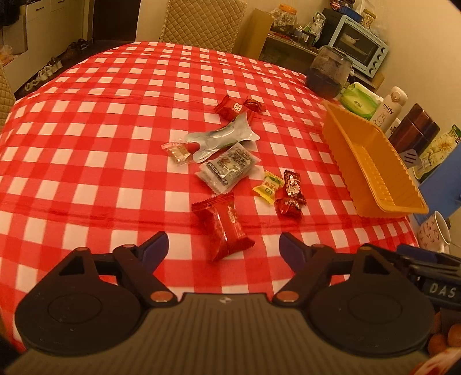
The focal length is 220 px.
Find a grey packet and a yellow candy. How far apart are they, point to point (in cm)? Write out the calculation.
Grey packet: pixel (228, 167), depth ≈ 26.3 cm
Yellow candy: pixel (268, 186), depth ≈ 27.6 cm
Difference across the image ≈ 5.8 cm
Depth difference = 27.6 - 26.3 = 1.3 cm
Distance = √(difference across the image² + depth difference²) = √(5.8² + 1.3²) = 5.9 cm
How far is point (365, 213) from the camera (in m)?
0.294
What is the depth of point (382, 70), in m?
1.035
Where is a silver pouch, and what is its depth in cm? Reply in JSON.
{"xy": [222, 138], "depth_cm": 29.5}
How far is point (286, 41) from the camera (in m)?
0.923
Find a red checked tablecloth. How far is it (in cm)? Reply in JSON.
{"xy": [86, 150], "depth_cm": 24.6}
